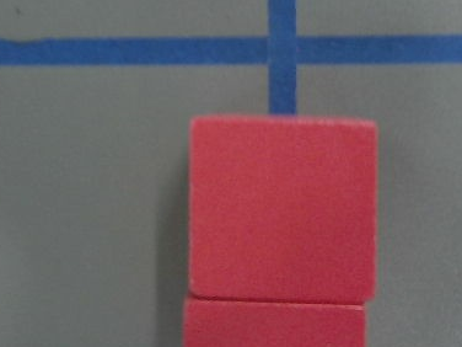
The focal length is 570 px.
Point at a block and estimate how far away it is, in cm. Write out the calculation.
Position in the image: (281, 186)
Edge pixels: (191, 208), (375, 210)
Size in the image = √((375 − 191)² + (210 − 208)²) = 184 px
Actual size ≈ 5.0 cm
Distance from the camera = focal length × actual size / size in the image = 570 × 5.0 / 184 = 15.5 cm
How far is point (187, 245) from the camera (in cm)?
20.7
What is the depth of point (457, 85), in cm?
19.9
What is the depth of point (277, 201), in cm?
15.6
